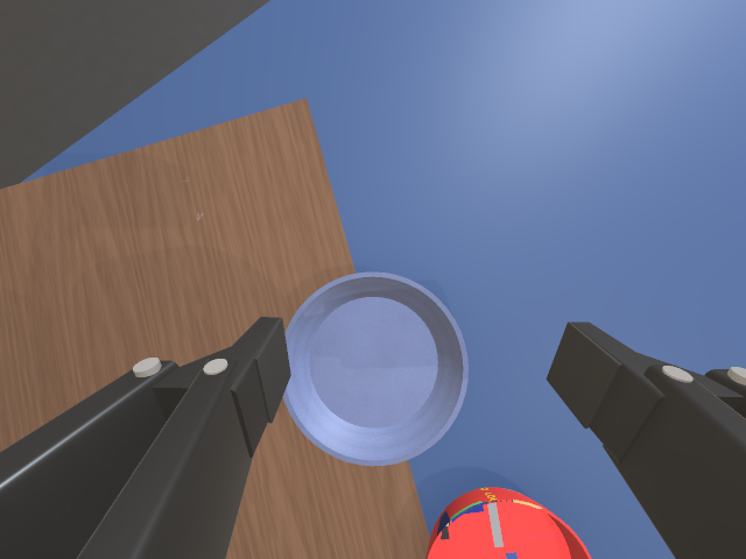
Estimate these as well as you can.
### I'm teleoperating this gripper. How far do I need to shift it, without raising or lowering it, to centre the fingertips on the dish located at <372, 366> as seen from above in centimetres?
2.1

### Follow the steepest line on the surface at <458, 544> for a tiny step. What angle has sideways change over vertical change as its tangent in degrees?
90

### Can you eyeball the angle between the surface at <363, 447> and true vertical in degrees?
43

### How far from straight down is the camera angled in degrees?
5

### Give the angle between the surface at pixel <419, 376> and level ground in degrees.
0

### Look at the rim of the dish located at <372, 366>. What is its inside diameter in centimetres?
7.7

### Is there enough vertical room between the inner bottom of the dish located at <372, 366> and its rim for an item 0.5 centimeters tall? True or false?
true

